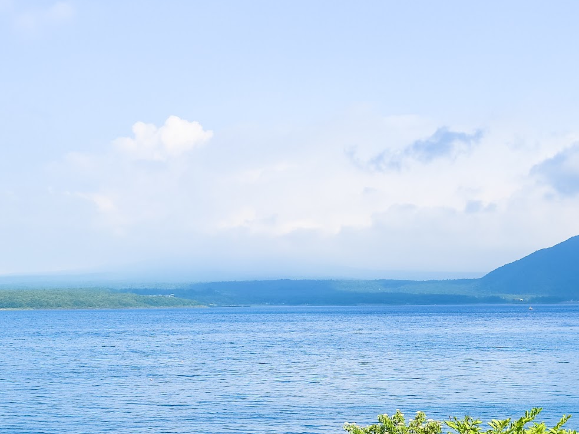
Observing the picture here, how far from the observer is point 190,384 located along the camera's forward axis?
78.4m

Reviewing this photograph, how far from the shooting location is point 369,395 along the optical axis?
229 feet

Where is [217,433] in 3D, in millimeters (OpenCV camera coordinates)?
(-4430, 13388, 51665)

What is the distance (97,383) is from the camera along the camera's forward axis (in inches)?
3126

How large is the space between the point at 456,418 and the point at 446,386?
66909 mm

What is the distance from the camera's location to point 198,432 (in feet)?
171

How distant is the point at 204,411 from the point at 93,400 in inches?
462

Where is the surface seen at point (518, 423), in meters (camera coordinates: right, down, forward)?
(2.58, 2.34, 9.49)

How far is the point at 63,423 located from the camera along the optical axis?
55.9 m

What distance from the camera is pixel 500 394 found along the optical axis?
231ft

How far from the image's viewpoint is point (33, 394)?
7195cm

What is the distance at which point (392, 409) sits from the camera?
61.8 meters

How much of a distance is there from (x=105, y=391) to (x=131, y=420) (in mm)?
17266

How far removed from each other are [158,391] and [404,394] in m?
21.2

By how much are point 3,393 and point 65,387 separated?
619cm

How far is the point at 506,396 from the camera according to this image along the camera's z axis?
69803 mm

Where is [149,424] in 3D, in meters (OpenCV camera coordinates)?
(-9.26, 13.74, 55.40)
